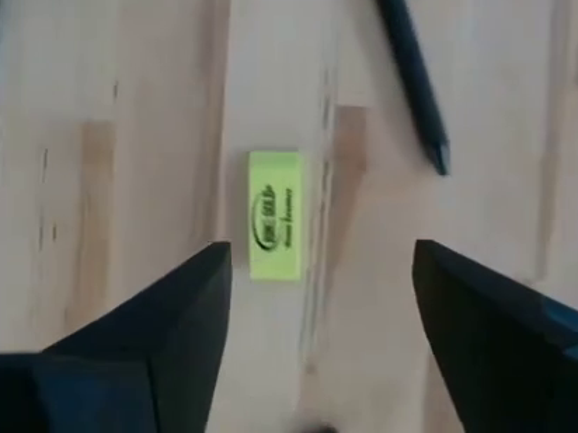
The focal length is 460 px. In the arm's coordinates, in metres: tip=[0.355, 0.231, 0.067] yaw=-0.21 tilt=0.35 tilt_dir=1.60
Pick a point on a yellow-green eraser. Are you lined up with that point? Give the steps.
Yellow-green eraser: pixel (275, 231)
Going straight down, the gripper lands at: (327, 227)
Gap right in the picture ≈ -0.020 m
Gap up in the picture ≈ -0.001 m
Picture right, in the arm's axes = (cos(yaw), sin(yaw)) = (cos(-0.21), sin(-0.21)) = (0.978, -0.208)
Picture up, in the arm's axes = (-sin(yaw), cos(yaw)) = (0.208, 0.978)
Move = gap right · picture right + gap up · picture up = -0.020 · (0.978, -0.208) + (-0.001) · (0.208, 0.978) = (-0.020, 0.003) m
Goal = tip + move = (0.355, 0.231) + (-0.020, 0.003) = (0.335, 0.234) m
Length of the move = √((-0.020)² + 0.003²) = 0.02022 m
Lined up (within 0.02 m)? 0.02022 ≥ 0.02, so no
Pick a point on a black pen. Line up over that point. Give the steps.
Black pen: pixel (401, 48)
Going straight down, the gripper lands at: (327, 227)
Gap right in the picture ≈ 0.027 m
Gap up in the picture ≈ 0.069 m
Picture right, in the arm's axes = (cos(yaw), sin(yaw)) = (cos(-0.21), sin(-0.21)) = (0.978, -0.208)
Picture up, in the arm's axes = (-sin(yaw), cos(yaw)) = (0.208, 0.978)
Move = gap right · picture right + gap up · picture up = 0.027 · (0.978, -0.208) + 0.069 · (0.208, 0.978) = (0.041, 0.062) m
Goal = tip + move = (0.355, 0.231) + (0.041, 0.062) = (0.396, 0.293) m
Length of the move = √(0.041² + 0.062²) = 0.074 m
Lined up already (within 0.02 m)? 0.074 ≥ 0.02, so no
